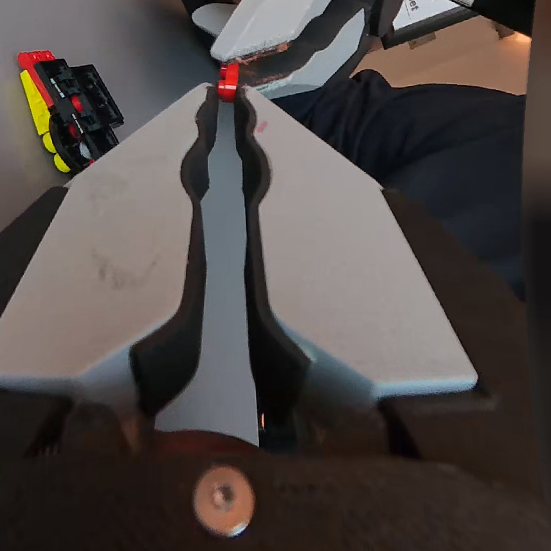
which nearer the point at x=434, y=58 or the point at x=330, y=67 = the point at x=330, y=67
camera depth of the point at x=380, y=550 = 5.6 cm
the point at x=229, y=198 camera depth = 32.0 cm
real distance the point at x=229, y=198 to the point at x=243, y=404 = 11.9 cm
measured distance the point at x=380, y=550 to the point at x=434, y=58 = 483.4 cm
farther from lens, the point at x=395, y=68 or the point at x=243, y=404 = the point at x=395, y=68
